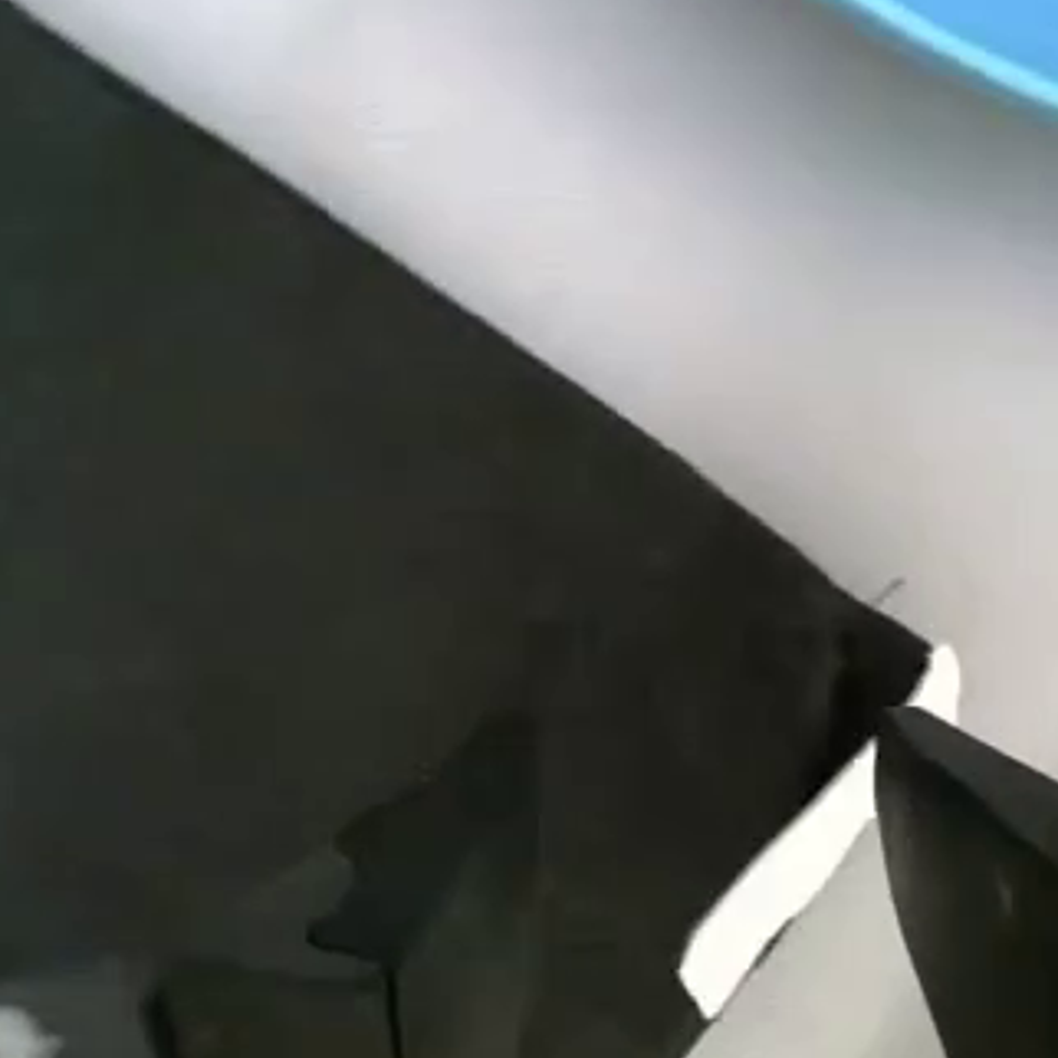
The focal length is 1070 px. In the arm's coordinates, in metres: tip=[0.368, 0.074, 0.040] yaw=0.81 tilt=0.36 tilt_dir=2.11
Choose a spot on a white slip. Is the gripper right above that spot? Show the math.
White slip: at (800, 865)
Going straight down, the gripper lands at: (676, 714)
Offset right in the picture ≈ 0.013 m
Offset up in the picture ≈ -0.017 m
Picture right, in the arm's axes = (cos(yaw), sin(yaw)) = (cos(0.81), sin(0.81)) = (0.689, 0.724)
Picture up, in the arm's axes = (-sin(yaw), cos(yaw)) = (-0.724, 0.689)
Move = offset right * picture right + offset up * picture up = 0.013 * (0.689, 0.724) + (-0.017) * (-0.724, 0.689) = (0.021, -0.002) m
New position = tip + move = (0.368, 0.074) + (0.021, -0.002) = (0.389, 0.072) m
Distance to move = sqrt(0.021^2 + (-0.002)^2) = 0.021 m
Lined up (within 0.02 m)? 0.021 >= 0.02, so no
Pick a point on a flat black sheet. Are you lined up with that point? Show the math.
Flat black sheet: at (60, 533)
Going straight down, the gripper lands at: (676, 714)
Offset right in the picture ≈ -0.081 m
Offset up in the picture ≈ 0.025 m
Picture right, in the arm's axes = (cos(yaw), sin(yaw)) = (cos(0.81), sin(0.81)) = (0.689, 0.724)
Picture up, in the arm's axes = (-sin(yaw), cos(yaw)) = (-0.724, 0.689)
Move = offset right * picture right + offset up * picture up = -0.081 * (0.689, 0.724) + 0.025 * (-0.724, 0.689) = (-0.074, -0.041) m
New position = tip + move = (0.368, 0.074) + (-0.074, -0.041) = (0.294, 0.033) m
Distance to move = sqrt((-0.074)^2 + (-0.041)^2) = 0.085 m
Lined up (within 0.02 m)? 0.085 >= 0.02, so no
